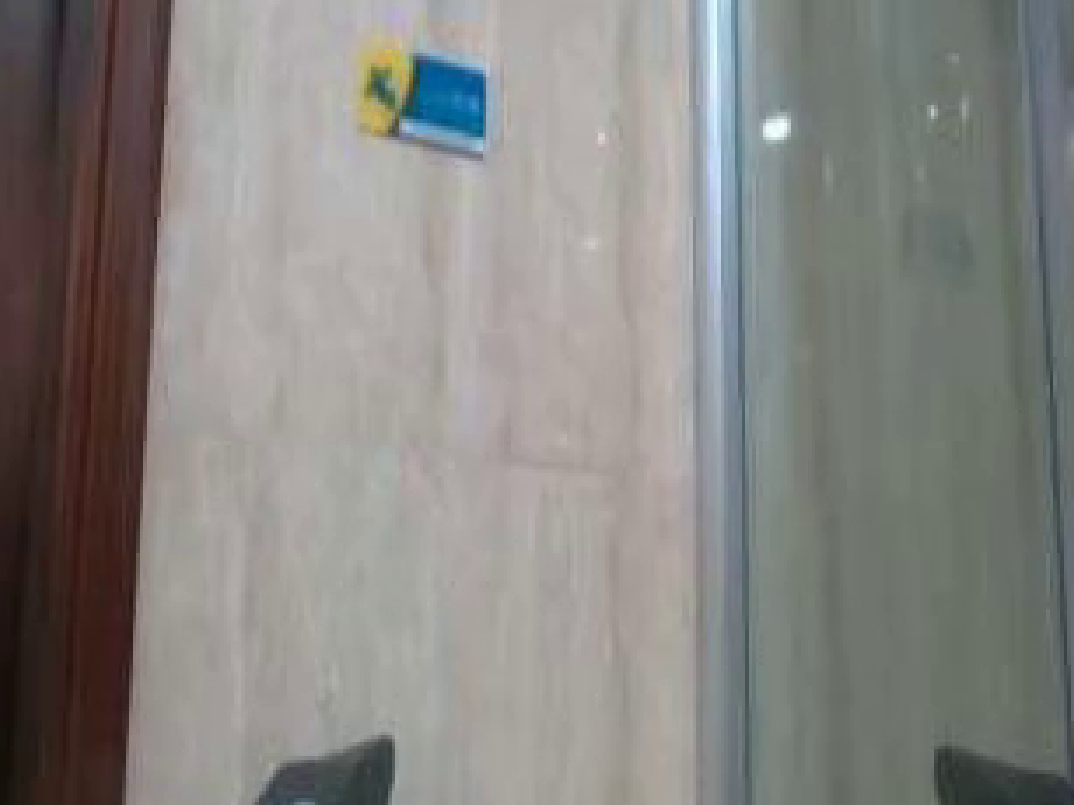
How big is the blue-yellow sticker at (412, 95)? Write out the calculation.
True size ≈ 11.3 cm
Edge pixels: (363, 85), (486, 111)
Size in the image = √((486 − 363)² + (111 − 85)²) = 126 px
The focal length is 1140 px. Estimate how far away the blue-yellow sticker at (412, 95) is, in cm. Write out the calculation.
Distance = focal length × true size ÷ size in the image = 1140 × 11.3 ÷ 126 = 102.2 cm
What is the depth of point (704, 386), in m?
1.111
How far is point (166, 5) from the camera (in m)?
0.905
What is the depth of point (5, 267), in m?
0.918
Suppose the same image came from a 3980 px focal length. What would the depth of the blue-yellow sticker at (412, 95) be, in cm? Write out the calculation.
Distance = focal length × true size ÷ size in the image = 3980 × 11.3 ÷ 126 = 356.9 cm
